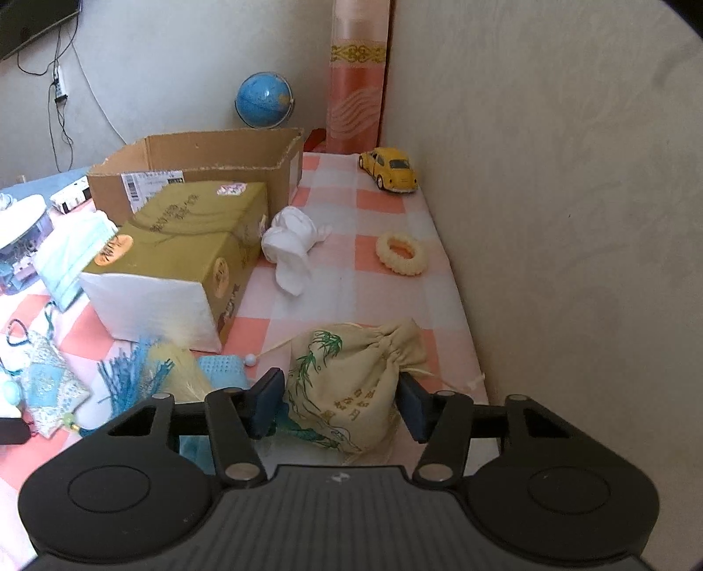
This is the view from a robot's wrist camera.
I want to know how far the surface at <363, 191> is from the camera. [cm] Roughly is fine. 38 cm.
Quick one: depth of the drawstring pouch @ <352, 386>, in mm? 123 mm.
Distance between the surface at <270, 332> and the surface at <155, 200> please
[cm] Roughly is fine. 14 cm.
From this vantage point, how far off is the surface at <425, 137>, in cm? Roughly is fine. 39 cm.
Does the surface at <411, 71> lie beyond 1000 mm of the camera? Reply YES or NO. NO.
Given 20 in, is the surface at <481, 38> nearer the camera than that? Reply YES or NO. YES.
